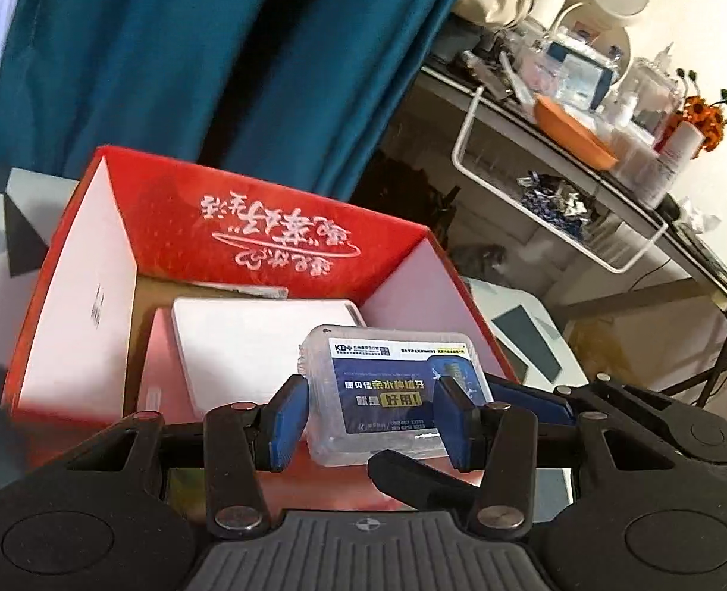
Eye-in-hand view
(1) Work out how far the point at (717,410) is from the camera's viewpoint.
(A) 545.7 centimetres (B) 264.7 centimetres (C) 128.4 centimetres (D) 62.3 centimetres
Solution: (C)
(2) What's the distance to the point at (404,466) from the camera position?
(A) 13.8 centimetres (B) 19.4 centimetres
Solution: (A)
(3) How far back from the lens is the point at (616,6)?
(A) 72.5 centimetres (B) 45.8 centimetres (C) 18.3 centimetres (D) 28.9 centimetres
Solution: (A)
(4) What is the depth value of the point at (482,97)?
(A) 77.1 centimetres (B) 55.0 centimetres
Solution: (B)
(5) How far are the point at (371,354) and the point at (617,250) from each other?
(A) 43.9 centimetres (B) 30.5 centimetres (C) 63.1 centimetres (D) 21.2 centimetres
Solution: (C)
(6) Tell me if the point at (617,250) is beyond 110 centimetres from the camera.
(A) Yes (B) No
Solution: (B)
